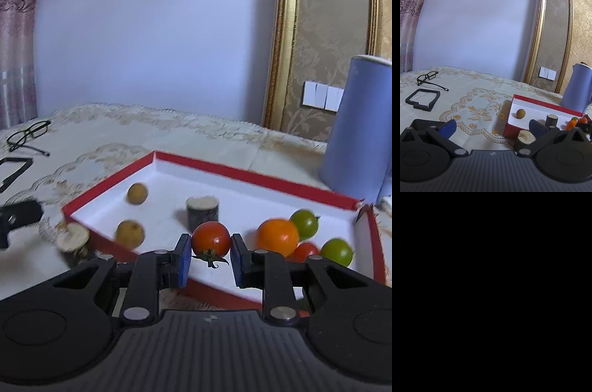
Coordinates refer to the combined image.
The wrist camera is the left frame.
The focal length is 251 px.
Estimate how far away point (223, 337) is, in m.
0.05
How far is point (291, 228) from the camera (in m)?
0.23
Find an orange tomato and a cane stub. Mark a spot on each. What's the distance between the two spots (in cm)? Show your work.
Orange tomato: at (277, 237), depth ≈ 22.6 cm
Cane stub: at (202, 213), depth ≈ 24.8 cm
Offset across the image ≈ 7.4 cm
Depth offset = 24.8 - 22.6 = 2.2 cm
Straight-line distance = sqrt(offset across the image^2 + depth offset^2) = sqrt(7.4^2 + 2.2^2) = 7.7 cm
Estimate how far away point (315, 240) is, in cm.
26.3
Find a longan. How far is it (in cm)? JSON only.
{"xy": [137, 193], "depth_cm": 29.4}
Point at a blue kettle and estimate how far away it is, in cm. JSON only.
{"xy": [370, 125], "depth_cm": 30.8}
